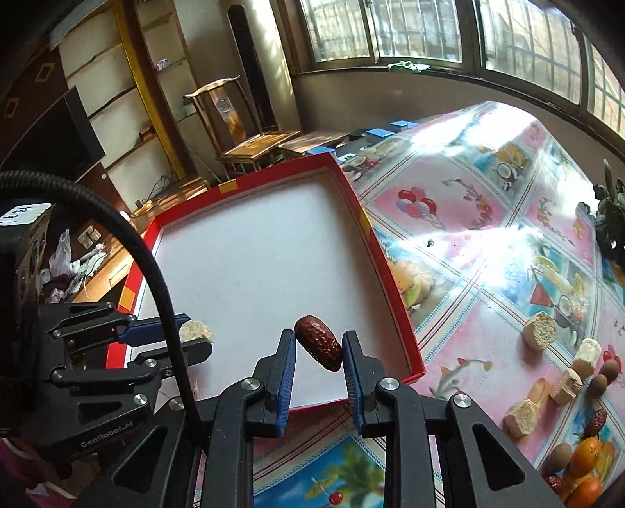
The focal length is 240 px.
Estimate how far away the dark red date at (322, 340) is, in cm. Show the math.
True span ≈ 1.5 cm
Endpoints: (309, 353), (332, 332)
Span in the image = √((332 − 309)² + (353 − 332)²) = 31 px
Distance = focal length × true span ÷ span in the image = 240 × 1.5 ÷ 31 = 11.6 cm
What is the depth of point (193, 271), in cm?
23.0
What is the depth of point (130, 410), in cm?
7.1
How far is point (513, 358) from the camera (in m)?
0.13
